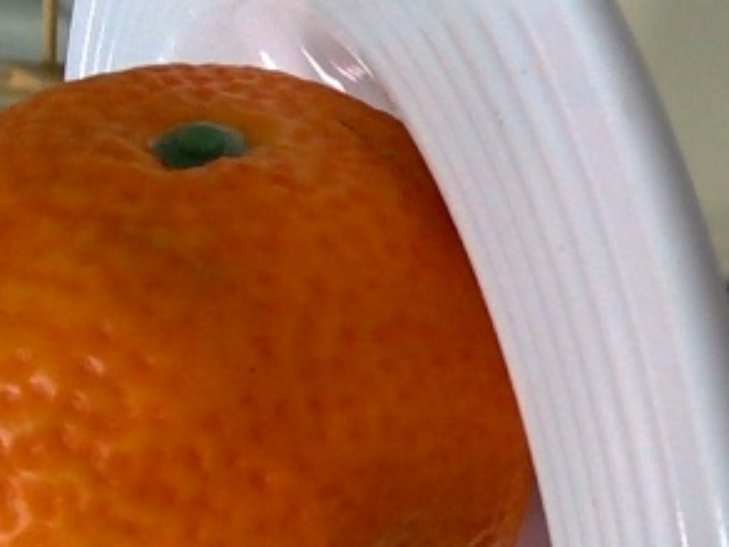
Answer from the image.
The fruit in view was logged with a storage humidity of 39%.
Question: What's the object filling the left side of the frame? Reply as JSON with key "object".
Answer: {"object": "orange"}

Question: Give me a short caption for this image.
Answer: Close-up of an orange beside a curved, ridged white surface.

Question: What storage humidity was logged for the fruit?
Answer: The logged storage humidity was 39%.

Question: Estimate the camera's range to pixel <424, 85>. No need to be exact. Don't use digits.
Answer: three inches

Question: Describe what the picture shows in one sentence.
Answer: A close-up of an orange citrus fruit with a green stem spot, resting against a glossy white ridged object.

